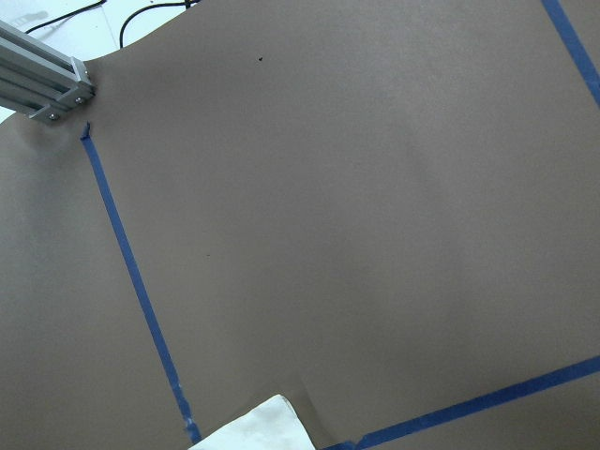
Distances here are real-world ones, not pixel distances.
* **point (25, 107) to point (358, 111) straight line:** 29.8 centimeters.
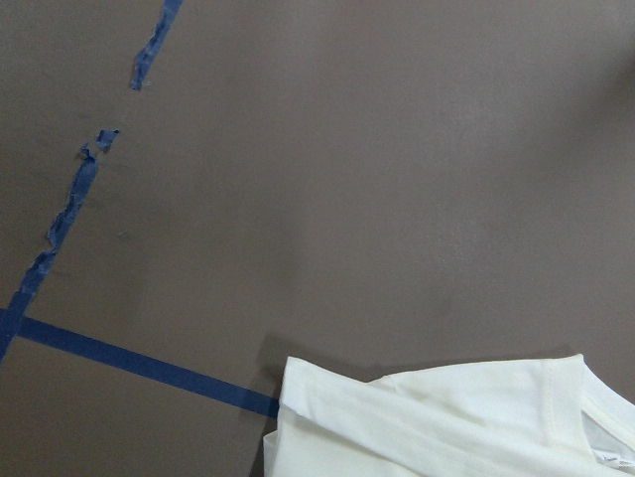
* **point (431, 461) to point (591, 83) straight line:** 29.8 centimeters.
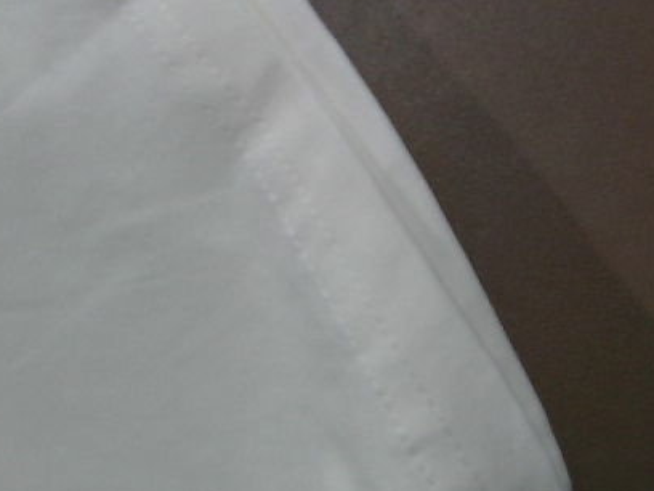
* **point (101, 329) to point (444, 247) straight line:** 7.0 centimeters.
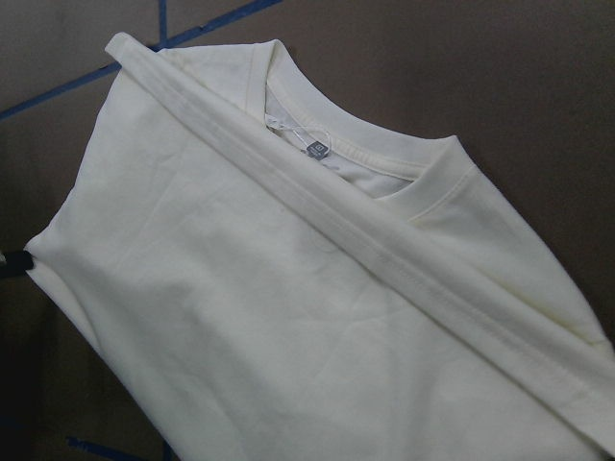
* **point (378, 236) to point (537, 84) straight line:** 12.7 centimeters.
